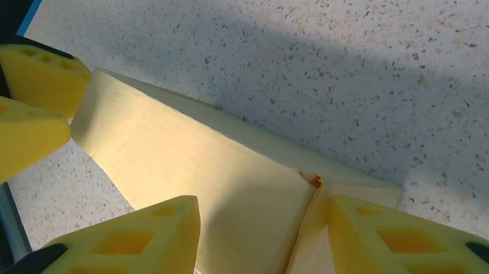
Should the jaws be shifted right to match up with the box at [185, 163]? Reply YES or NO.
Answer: NO
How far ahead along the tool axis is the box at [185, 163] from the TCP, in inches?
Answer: 1.0 inches
